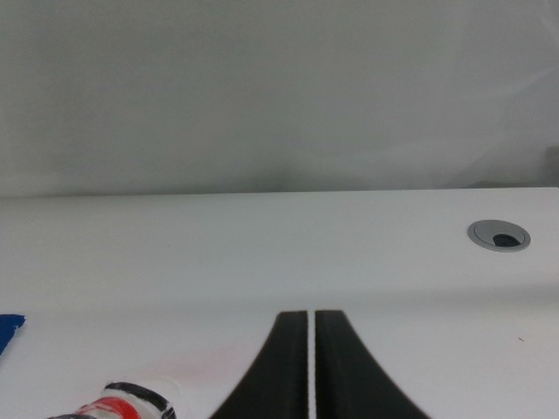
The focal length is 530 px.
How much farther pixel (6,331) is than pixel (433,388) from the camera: 0.06 meters.
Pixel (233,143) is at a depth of 0.58 meters.
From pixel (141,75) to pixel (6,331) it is 0.27 meters.
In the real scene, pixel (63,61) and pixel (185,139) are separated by 0.14 meters, point to point.
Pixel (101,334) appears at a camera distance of 0.41 meters.
